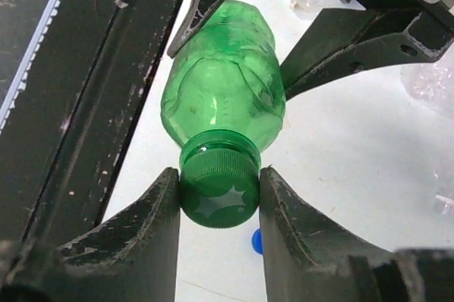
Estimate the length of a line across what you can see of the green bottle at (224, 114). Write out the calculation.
Physical span ~ 5.7 cm
Edges: (163, 96), (279, 131)
Span in the image = sqrt((279 - 163)**2 + (131 - 96)**2) = 121 px
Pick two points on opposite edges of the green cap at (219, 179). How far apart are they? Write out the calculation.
Physical span ~ 3.0 cm
Edges: (219, 143), (219, 227)
Span in the image = 227 - 143 = 84 px
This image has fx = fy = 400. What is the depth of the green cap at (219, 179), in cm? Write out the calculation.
Depth = focal length * physical span / span in the image = 400 * 3.0 / 84 = 14.3 cm
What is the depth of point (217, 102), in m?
0.17
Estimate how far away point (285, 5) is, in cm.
49.3
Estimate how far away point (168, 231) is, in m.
0.12
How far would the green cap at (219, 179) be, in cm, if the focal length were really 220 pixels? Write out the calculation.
Depth = focal length * physical span / span in the image = 220 * 3.0 / 84 = 7.9 cm
